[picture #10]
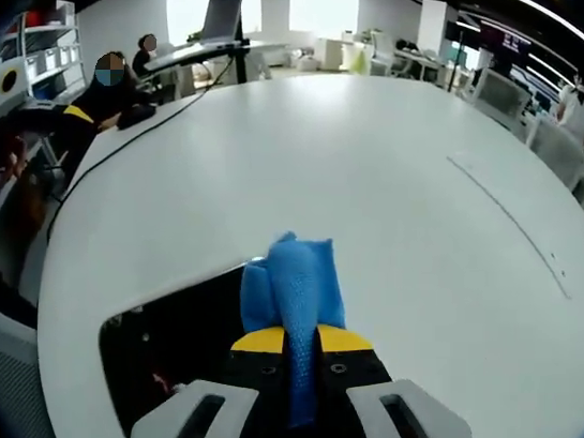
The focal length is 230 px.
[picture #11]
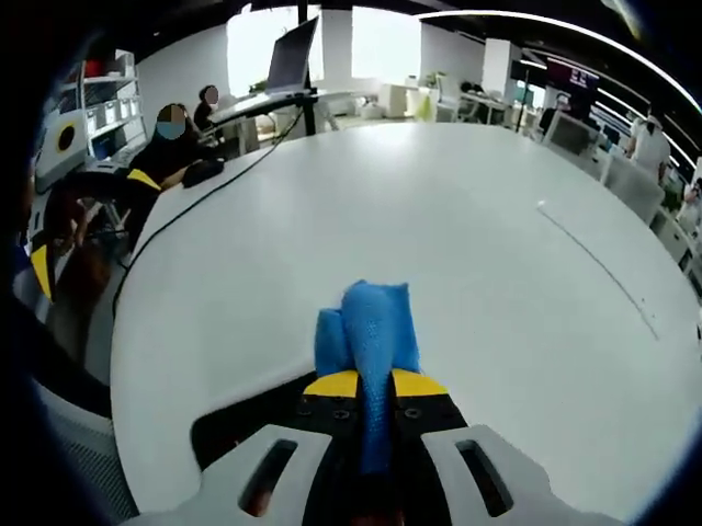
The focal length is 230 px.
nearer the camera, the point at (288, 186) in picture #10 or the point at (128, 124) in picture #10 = point at (288, 186) in picture #10
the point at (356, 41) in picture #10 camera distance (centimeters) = 294.3
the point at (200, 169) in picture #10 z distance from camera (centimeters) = 24.0
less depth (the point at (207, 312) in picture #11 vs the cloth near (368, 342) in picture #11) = cloth near (368, 342) in picture #11
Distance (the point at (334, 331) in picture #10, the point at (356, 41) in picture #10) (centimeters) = 440.7
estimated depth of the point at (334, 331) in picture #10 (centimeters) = 9.3
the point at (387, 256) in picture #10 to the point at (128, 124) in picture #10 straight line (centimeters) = 52.5
